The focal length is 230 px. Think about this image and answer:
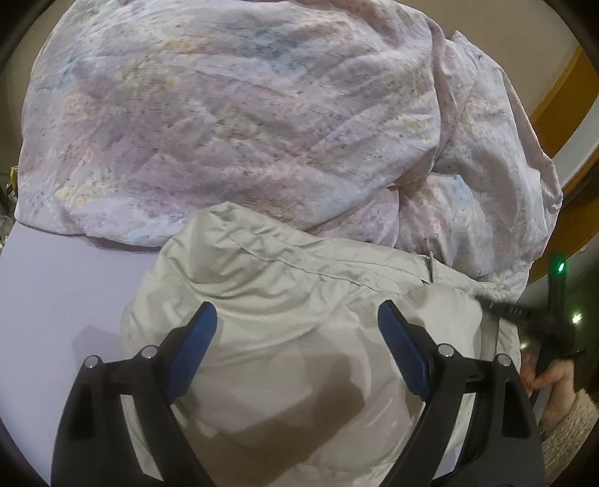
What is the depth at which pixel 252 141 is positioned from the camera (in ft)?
0.57

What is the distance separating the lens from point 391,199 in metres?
0.27

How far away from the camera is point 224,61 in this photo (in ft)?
0.42

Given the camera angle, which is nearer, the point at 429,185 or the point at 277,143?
the point at 277,143

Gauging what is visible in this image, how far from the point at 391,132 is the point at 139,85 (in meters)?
0.24

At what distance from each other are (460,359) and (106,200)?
0.963ft

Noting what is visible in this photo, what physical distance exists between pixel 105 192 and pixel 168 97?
12.1 cm

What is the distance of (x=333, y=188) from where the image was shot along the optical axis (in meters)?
0.22

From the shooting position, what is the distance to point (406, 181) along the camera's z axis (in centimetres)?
27.1

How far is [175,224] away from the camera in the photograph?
0.21 metres

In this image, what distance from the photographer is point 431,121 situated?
0.20 m

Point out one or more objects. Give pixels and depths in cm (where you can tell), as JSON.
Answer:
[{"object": "lavender bench", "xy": [67, 292]}, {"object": "mottled pastel quilt", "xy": [232, 120], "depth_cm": 15.9}]

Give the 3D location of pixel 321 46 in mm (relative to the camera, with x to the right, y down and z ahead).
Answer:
(19, -163, 138)

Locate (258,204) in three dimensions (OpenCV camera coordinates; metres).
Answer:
(-0.038, -0.037, 0.212)

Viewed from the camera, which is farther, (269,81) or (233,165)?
(233,165)

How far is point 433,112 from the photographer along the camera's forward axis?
0.633 feet

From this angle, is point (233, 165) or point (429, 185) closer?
point (233, 165)

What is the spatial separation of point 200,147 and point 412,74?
214 millimetres
